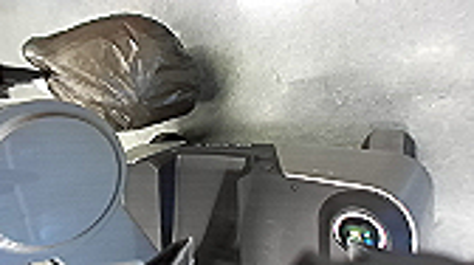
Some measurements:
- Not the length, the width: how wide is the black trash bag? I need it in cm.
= 29.4
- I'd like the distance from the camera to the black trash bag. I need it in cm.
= 50.4
